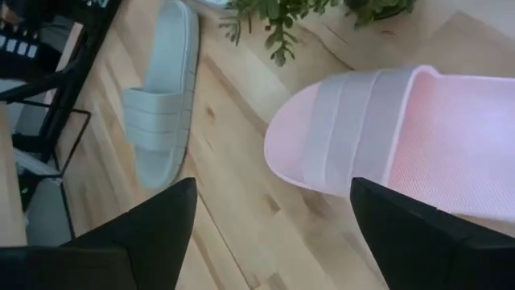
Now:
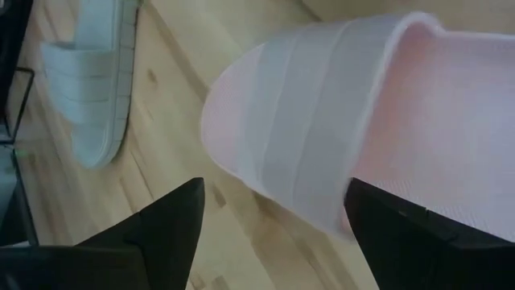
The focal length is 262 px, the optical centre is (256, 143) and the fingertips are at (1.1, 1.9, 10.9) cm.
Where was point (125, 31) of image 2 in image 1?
[189, 79]
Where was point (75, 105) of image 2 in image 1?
[150, 136]
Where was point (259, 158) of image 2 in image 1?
[319, 164]
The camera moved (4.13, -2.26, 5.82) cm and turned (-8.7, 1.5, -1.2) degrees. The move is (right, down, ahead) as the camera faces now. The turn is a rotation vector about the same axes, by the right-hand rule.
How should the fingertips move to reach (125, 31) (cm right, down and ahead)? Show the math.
Same point in image 1: (189, 79)
Lens distortion: small
Corrected for the turn = (189, 79) rotated by (8.7, -1.5, 1.2) degrees = (180, 33)
Parallax in x = 180 - 125 = 55 px
Pixels from centre = 180 - 256 = -76 px
Depth = (focal length * move right - pixels from centre * move ahead) / parallax = (262 * 4.13 - (-76) * 5.82) / 55 = (1082.06 - (-442.32)) / 55 = 1524.38 / 55 = 27.7 cm
Right of the camera = (x - centre x) * depth / focal length = (125 - 256) * 27.7 / 262 = -13.8 cm
Down from the camera = (y - centre y) * depth / focal length = (31 - 143) * 27.7 / 262 = -11.8 cm
Offset = (right, down, depth) - fingertips = (-13.8, -11.8, 27.7) - (1.1, 1.9, 10.9) = (-14.9, -13.7, 16.8) cm
Between the fingers? no
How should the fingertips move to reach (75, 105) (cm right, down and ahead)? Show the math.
Same point in image 1: (150, 136)
Lens distortion: small
Corrected for the turn = (150, 136) rotated by (8.7, -1.5, 1.2) degrees = (141, 93)
Parallax in x = 141 - 75 = 66 px
Pixels from centre = 141 - 256 = -115 px
Depth = (focal length * move right - pixels from centre * move ahead) / parallax = (262 * 4.13 - (-115) * 5.82) / 66 = (1082.06 - (-669.3)) / 66 = 1751.36 / 66 = 26.5 cm
Right of the camera ≈ -18.5 cm
Down from the camera ≈ -3.8 cm
Offset = (right, down, depth) - fingertips = (-18.5, -3.8, 26.5) - (1.1, 1.9, 10.9) = (-19.6, -5.7, 15.6) cm
Between the fingers? no
